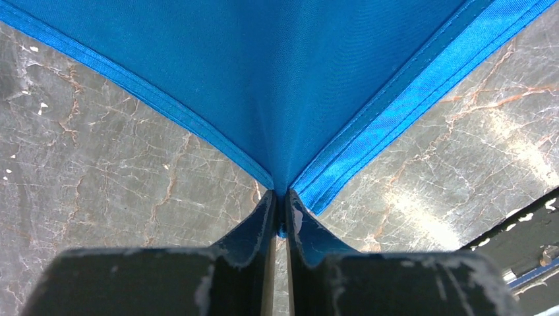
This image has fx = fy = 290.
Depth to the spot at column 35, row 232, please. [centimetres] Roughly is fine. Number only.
21
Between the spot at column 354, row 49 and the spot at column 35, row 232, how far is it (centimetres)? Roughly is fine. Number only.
26
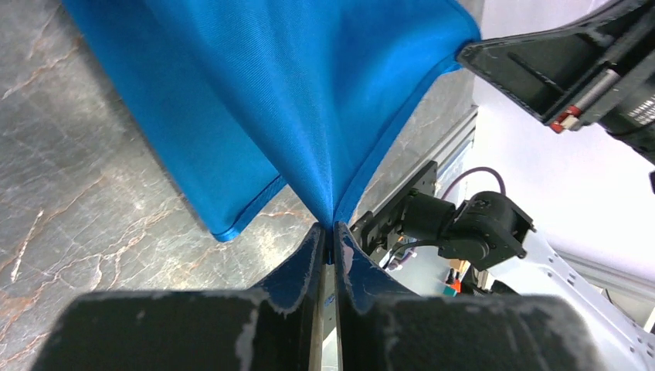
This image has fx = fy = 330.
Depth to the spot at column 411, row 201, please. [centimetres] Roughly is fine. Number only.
45
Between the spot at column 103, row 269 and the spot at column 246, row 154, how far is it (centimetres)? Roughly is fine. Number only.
10
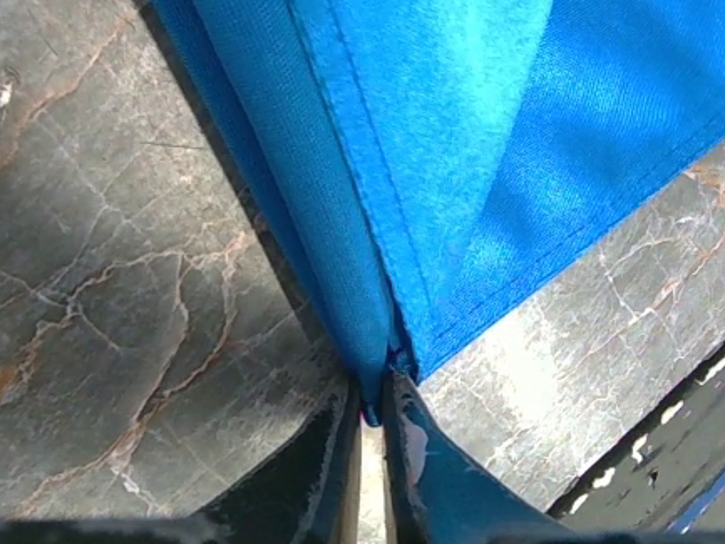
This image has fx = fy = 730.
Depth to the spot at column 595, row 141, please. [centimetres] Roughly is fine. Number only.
16
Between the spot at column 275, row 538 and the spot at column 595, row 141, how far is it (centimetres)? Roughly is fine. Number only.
12
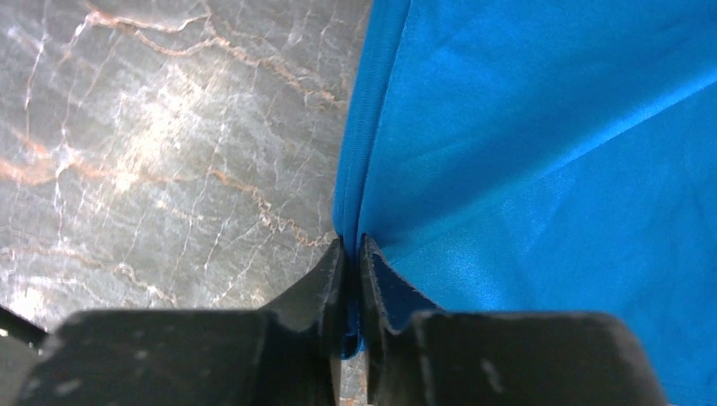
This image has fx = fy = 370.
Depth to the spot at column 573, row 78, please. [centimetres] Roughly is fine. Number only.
15
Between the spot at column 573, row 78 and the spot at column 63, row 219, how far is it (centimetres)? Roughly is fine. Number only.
21
